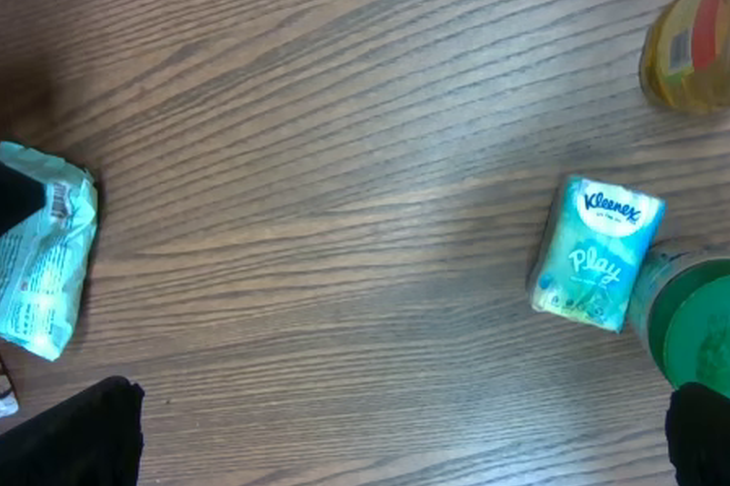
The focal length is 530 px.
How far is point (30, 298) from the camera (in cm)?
33.6
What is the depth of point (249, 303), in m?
0.339
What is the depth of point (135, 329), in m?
0.356
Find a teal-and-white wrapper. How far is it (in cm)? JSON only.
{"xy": [28, 270], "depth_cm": 33.7}
